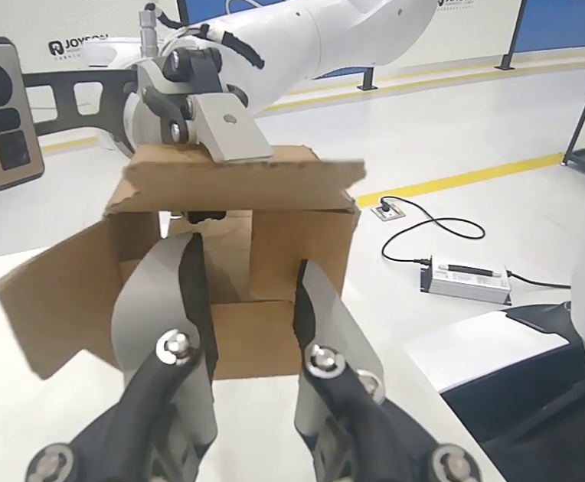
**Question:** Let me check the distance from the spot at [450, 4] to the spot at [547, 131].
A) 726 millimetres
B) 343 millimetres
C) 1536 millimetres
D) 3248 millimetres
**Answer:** C) 1536 millimetres

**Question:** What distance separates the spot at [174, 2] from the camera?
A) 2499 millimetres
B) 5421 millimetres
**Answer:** A) 2499 millimetres

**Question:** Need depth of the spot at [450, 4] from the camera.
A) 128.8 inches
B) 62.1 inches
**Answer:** A) 128.8 inches

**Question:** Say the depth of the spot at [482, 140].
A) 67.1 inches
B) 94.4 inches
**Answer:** B) 94.4 inches

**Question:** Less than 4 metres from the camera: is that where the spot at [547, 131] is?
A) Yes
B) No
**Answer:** A) Yes

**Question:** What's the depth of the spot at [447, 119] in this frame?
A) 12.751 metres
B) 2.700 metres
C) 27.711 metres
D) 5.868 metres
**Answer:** B) 2.700 metres

